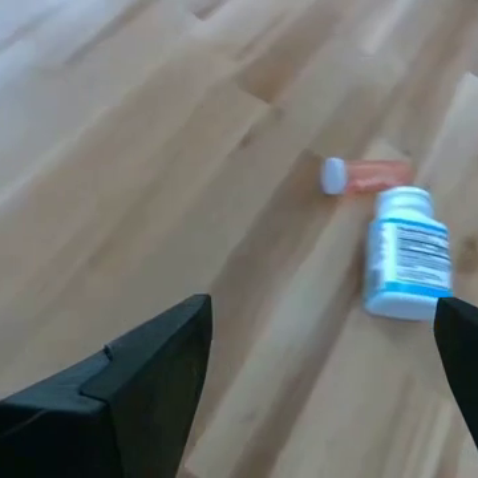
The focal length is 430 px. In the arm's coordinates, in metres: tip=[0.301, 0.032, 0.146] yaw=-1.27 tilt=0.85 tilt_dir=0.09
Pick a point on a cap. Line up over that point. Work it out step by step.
Cap: at (333, 171)
Spot straight below the gripper: (248, 399)
Gap right in the image: about 0.051 m
Gap up in the image: about 0.156 m
Image right, in the arm's axes = (cos(yaw), sin(yaw)) = (cos(-1.27), sin(-1.27)) = (0.296, -0.955)
Image up, in the arm's axes = (-sin(yaw), cos(yaw)) = (0.955, 0.296)
Move = gap right * image right + gap up * image up = 0.051 * (0.296, -0.955) + 0.156 * (0.955, 0.296) = (0.164, -0.003) m
Goal = tip + move = (0.301, 0.032) + (0.164, -0.003) = (0.465, 0.029) m
Length of the move = sqrt(0.164^2 + (-0.003)^2) = 0.164 m
Lined up before moving (within 0.02 m)? 0.164 >= 0.02, so no
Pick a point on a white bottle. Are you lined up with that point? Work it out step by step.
White bottle: at (406, 271)
Spot straight below the gripper: (248, 399)
Gap right in the image: about 0.090 m
Gap up in the image: about 0.073 m
Image right, in the arm's axes = (cos(yaw), sin(yaw)) = (cos(-1.27), sin(-1.27)) = (0.296, -0.955)
Image up, in the arm's axes = (-sin(yaw), cos(yaw)) = (0.955, 0.296)
Move = gap right * image right + gap up * image up = 0.090 * (0.296, -0.955) + 0.073 * (0.955, 0.296) = (0.096, -0.064) m
Goal = tip + move = (0.301, 0.032) + (0.096, -0.064) = (0.397, -0.032) m
Length of the move = sqrt(0.096^2 + (-0.064)^2) = 0.115 m
Lined up (within 0.02 m)? 0.115 >= 0.02, so no
